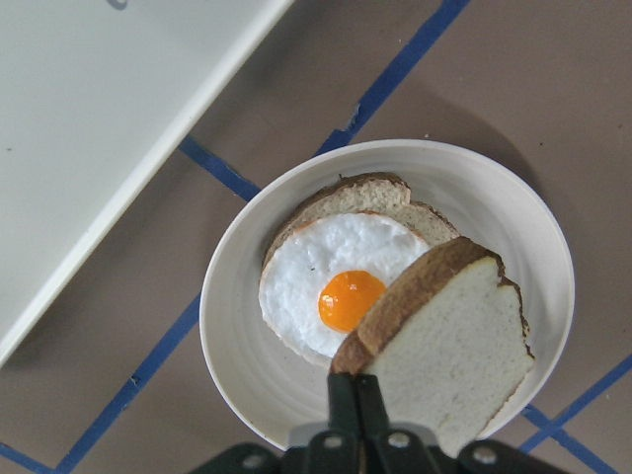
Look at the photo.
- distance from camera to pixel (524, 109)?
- 23.2 cm or so.
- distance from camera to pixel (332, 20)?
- 21.3 cm or so.
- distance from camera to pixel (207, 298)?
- 23.3 cm or so.
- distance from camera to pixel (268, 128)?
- 23.0 cm or so.
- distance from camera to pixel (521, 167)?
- 24.3 cm or so.
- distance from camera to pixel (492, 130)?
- 23.5 cm or so.
